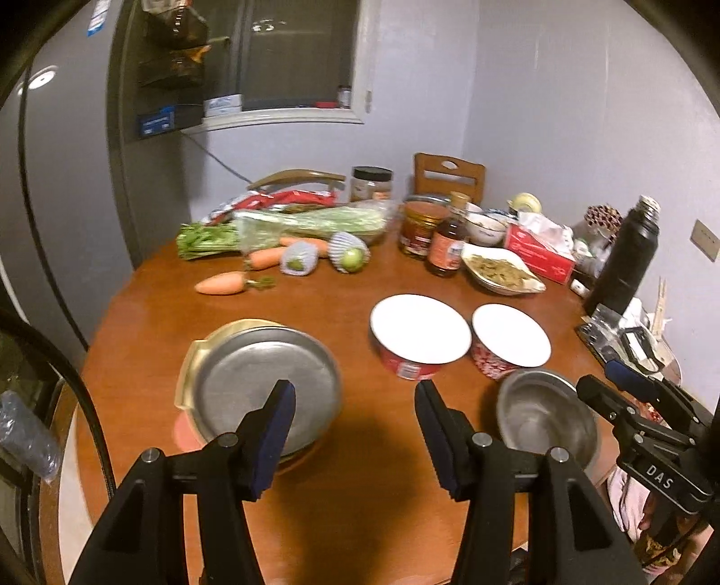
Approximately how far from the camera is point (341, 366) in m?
0.309

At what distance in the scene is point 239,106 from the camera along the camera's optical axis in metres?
0.951

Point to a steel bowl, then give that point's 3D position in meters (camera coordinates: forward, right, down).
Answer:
(547,414), at (0.261, 0.230, 0.122)

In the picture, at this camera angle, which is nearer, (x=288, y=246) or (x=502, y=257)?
(x=288, y=246)

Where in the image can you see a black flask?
(626,257)

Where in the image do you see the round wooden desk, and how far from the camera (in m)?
(351,288), 0.429 m

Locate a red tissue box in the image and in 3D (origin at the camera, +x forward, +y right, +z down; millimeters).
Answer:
(538, 252), at (516, 408, -139)

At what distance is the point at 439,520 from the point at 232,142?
4.960ft

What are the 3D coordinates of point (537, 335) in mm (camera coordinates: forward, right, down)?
(307, 236, 28)

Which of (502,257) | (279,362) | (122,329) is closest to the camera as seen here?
(279,362)

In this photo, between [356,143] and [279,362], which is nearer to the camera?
[279,362]

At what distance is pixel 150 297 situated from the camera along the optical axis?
36.7 cm

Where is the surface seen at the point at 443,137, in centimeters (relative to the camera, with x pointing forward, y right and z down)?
(128.8, 49.3, -101.1)

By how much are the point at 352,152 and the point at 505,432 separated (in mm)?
1438

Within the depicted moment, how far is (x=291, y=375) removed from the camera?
25.7 centimetres

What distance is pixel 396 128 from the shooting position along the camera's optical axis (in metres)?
1.218

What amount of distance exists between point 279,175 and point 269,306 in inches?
43.33

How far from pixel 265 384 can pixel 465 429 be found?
0.690ft

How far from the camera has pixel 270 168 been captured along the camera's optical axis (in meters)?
1.220

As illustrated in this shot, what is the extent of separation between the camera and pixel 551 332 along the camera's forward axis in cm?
39.2

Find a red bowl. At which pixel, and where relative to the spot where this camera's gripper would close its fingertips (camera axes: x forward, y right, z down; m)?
(419, 333), offset (0.182, 0.071, -0.013)

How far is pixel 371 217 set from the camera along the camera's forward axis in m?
0.494

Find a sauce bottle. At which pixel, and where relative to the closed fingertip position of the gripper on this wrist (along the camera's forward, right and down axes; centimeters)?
(448,243), offset (30.8, 15.4, -15.4)
